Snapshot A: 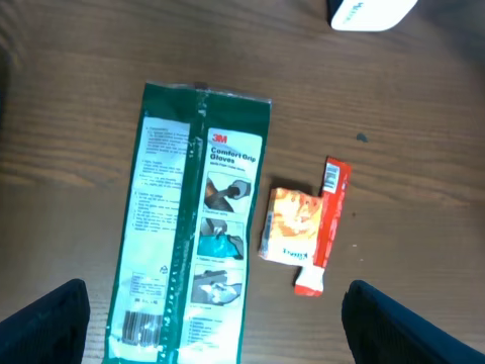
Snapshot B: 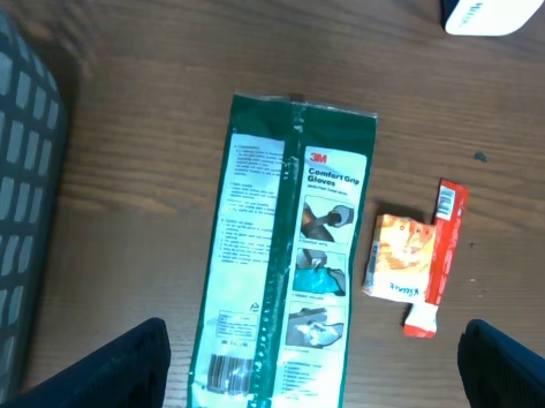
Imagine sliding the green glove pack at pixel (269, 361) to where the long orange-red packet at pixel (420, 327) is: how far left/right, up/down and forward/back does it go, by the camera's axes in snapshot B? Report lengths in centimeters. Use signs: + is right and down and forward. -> +14, -2, +3
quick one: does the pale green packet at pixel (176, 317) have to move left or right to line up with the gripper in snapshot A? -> right
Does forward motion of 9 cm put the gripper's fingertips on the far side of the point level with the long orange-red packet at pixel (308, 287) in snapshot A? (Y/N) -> N.
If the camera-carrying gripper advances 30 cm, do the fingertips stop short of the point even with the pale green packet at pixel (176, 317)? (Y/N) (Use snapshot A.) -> N.
